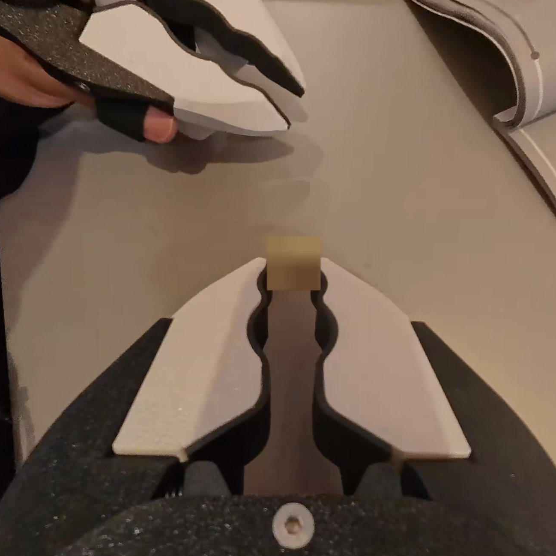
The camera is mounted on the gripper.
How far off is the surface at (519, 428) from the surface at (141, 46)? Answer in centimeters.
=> 18.6 cm.
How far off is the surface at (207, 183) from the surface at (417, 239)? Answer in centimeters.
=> 12.9 cm.
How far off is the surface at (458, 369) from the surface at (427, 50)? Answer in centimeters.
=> 20.2 cm.
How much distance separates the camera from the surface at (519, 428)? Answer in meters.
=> 0.065 m.
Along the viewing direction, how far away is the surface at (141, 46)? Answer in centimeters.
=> 15.1 cm.
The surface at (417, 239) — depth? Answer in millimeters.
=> 175 mm.
